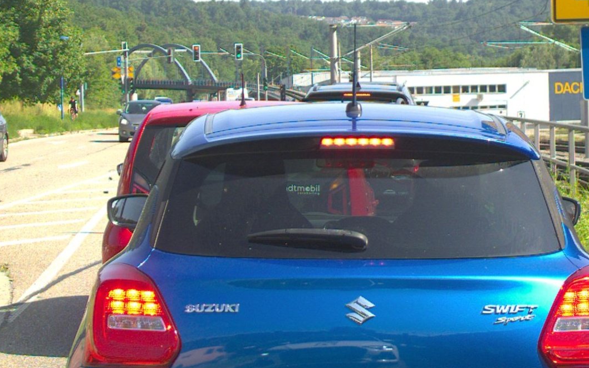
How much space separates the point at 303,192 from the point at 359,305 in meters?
0.95

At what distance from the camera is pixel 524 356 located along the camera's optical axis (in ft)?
17.2

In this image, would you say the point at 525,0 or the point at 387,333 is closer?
the point at 387,333

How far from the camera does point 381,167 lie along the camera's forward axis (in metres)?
5.58

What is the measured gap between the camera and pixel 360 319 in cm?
526

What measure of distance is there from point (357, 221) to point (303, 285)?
24 centimetres

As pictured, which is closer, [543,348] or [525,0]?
[543,348]

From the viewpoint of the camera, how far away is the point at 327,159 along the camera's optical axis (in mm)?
5417

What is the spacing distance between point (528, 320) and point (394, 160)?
62cm

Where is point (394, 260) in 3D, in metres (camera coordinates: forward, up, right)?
(5.27, -0.21, 0.28)

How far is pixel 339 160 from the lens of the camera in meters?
5.57

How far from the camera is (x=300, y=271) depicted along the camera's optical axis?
5.40m

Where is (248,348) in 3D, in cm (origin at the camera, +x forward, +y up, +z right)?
(525, -45, -13)

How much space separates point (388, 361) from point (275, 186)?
1.29 meters

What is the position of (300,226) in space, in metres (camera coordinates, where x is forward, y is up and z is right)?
(6.56, -0.15, 0.02)

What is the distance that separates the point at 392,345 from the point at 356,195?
45 cm

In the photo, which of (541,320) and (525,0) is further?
(525,0)

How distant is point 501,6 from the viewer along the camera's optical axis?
1936 centimetres

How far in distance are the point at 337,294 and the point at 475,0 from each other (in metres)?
14.3

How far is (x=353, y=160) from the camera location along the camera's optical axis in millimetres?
5579

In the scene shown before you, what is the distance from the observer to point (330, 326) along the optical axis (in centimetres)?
527
